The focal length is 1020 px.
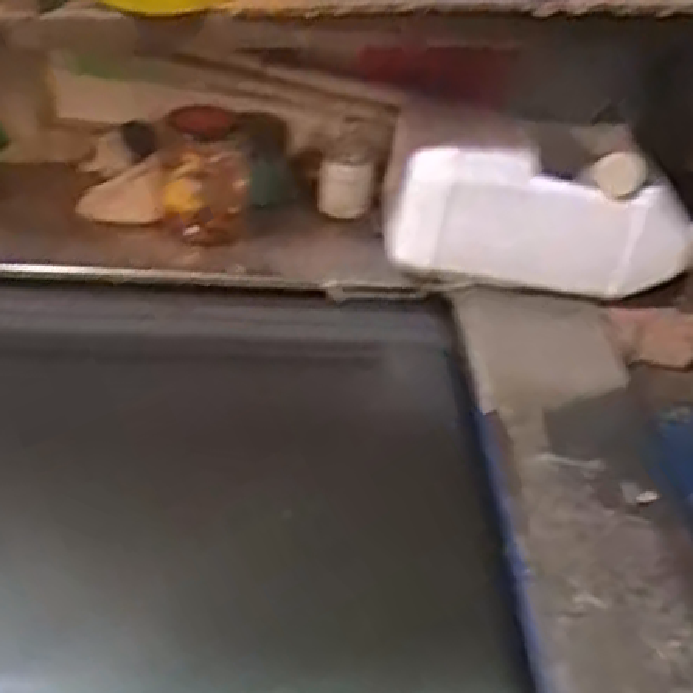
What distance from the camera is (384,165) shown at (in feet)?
3.49

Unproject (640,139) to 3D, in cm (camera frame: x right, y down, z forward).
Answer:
(30.2, -21.3, 107.3)

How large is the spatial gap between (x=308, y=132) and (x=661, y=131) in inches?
14.03

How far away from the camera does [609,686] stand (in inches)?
24.25

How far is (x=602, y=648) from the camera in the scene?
637mm

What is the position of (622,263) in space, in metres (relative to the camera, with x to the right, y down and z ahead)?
(0.252, -0.076, 0.951)

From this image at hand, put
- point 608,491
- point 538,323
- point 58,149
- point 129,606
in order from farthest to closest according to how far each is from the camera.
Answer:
1. point 58,149
2. point 538,323
3. point 129,606
4. point 608,491

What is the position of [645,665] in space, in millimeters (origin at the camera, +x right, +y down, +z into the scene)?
(182, 195, 629)

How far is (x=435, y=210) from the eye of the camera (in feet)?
3.02

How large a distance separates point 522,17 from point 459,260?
230 mm

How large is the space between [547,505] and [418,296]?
29.2 cm

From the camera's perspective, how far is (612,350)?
989mm

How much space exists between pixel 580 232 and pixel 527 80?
23.6 cm

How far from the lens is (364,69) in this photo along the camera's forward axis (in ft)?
3.38

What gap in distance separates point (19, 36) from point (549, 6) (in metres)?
0.41

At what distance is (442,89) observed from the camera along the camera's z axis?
1.08 m

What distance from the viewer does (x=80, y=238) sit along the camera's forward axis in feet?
3.20

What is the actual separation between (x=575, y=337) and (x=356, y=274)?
21.6 centimetres

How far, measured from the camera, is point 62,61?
0.93m

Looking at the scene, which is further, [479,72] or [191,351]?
[479,72]

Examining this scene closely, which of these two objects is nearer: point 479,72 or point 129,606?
point 129,606

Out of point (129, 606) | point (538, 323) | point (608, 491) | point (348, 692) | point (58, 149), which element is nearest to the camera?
point (348, 692)

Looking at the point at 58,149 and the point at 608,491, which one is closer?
the point at 608,491
